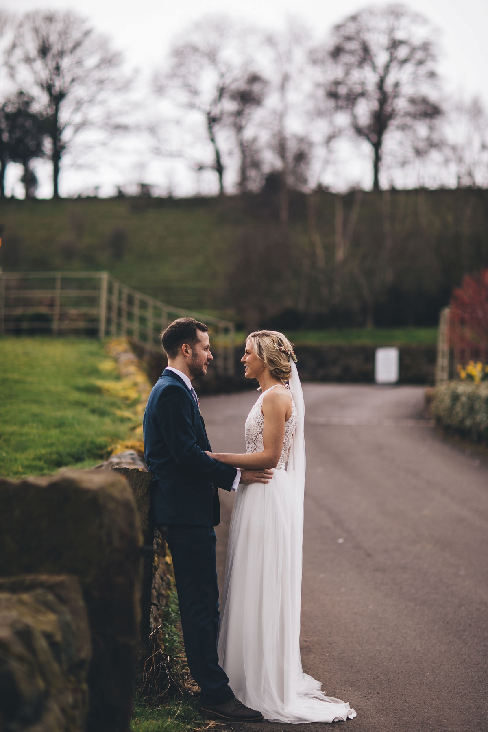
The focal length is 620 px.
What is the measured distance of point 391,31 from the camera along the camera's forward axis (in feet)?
106

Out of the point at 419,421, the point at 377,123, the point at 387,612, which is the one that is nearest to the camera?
the point at 387,612

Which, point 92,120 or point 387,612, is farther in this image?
point 92,120

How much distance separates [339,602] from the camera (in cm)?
560

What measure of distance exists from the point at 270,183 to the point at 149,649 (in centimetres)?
3232

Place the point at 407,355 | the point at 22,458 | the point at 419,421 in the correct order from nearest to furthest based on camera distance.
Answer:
the point at 22,458, the point at 419,421, the point at 407,355

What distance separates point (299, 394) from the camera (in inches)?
165

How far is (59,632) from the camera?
6.59 ft

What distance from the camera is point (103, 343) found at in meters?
17.5

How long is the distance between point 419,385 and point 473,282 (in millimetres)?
9191

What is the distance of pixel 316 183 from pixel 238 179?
6.23 m

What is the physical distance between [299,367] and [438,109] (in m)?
14.7

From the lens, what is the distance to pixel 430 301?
29547mm

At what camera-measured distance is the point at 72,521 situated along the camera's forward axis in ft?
7.63

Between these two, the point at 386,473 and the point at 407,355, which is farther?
the point at 407,355

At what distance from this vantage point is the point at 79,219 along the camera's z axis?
36.3 meters

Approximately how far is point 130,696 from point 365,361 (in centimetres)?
2318

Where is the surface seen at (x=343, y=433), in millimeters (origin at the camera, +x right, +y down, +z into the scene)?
(2274, 1533, 14219)

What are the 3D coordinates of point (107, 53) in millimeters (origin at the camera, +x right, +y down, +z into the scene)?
(-8283, -18893, 37781)

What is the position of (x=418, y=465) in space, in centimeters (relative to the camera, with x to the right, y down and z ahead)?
(316, 181, 1134)

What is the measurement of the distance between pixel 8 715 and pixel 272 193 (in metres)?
34.2

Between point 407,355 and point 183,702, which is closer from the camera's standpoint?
point 183,702

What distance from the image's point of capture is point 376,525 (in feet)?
26.3
